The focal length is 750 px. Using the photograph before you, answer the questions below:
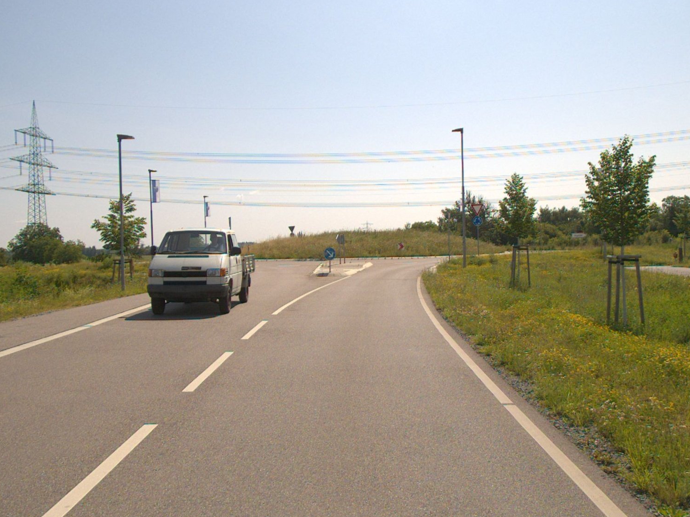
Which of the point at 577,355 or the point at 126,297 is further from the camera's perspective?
the point at 126,297

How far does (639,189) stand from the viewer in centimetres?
1522

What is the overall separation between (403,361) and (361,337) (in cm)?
267

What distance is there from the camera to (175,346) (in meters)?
11.6

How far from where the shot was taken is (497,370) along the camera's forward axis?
30.0ft

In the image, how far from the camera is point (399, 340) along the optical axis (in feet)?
39.9

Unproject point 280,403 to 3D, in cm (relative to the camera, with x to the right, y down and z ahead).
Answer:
(-62, 134, 727)

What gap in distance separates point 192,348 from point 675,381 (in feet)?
22.4

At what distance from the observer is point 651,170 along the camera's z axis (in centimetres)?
1496

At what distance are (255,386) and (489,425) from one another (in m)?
2.90

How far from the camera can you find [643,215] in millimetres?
15942

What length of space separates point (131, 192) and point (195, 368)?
23.2 meters

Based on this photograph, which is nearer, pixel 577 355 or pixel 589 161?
pixel 577 355

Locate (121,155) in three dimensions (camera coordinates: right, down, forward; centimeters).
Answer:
(-765, -335, 2584)

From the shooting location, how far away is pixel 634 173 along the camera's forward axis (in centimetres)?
1547

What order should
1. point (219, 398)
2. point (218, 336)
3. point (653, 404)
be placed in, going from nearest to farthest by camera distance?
point (653, 404), point (219, 398), point (218, 336)

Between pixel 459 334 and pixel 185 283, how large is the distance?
7266 mm

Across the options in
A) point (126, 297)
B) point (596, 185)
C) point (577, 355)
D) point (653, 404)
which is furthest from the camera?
point (126, 297)

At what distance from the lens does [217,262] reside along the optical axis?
17.5 m

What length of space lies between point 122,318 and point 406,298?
843 centimetres

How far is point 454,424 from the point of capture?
644 cm

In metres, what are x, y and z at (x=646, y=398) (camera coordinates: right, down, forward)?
(2.91, 1.29, 7.15)
